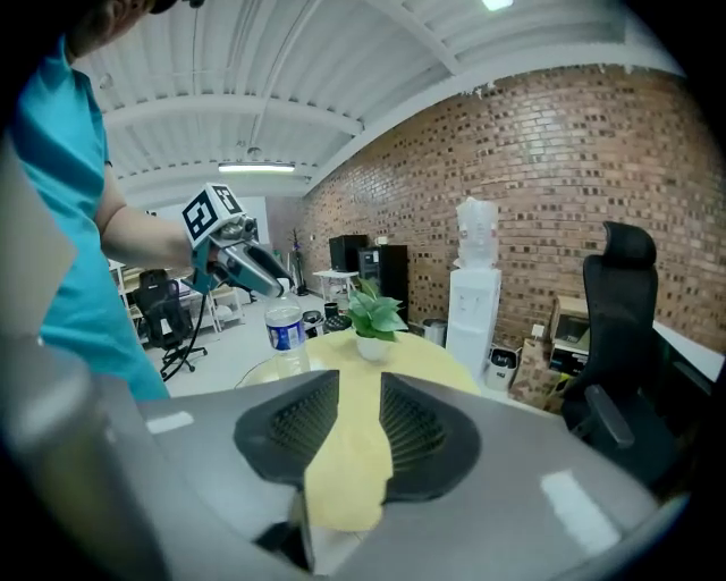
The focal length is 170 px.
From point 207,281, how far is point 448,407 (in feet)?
1.097

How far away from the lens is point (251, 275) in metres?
0.219

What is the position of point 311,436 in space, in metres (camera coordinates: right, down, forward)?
(-0.029, 0.085, 0.078)

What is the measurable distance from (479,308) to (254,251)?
1211 millimetres

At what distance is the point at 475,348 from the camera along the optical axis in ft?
3.357

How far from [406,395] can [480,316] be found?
1.190 metres

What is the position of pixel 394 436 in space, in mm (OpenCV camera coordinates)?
(19, 87, 81)

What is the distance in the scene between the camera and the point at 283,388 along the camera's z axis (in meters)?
0.077

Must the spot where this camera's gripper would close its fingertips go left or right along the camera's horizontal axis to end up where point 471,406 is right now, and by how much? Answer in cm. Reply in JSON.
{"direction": "right", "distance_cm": 5.1}

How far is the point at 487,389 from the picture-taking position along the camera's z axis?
0.946 metres

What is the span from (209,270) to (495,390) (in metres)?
1.562

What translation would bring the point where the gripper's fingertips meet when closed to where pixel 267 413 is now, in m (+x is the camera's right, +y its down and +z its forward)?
(-0.033, 0.000, -0.049)

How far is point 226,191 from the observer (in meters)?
0.211

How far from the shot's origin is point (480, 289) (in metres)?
0.974

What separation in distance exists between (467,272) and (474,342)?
47.9cm

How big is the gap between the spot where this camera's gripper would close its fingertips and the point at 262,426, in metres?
0.064

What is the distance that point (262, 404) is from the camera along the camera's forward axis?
61mm

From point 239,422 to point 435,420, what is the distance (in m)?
0.076

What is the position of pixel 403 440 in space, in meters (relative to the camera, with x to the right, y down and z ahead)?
(0.022, 0.082, 0.073)

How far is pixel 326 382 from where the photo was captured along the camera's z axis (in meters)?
0.095

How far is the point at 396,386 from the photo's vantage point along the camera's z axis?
0.085 metres
